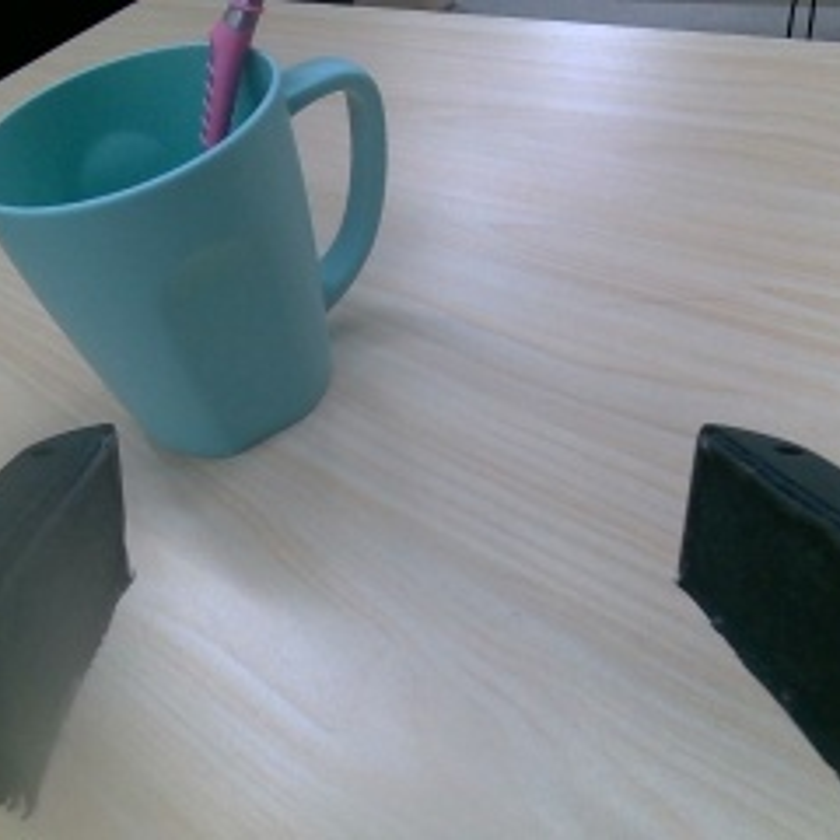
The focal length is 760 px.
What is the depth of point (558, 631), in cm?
18.7
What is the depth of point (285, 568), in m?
0.21
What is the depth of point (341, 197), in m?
0.34
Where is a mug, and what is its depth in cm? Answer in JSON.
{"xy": [176, 264], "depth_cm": 18.5}
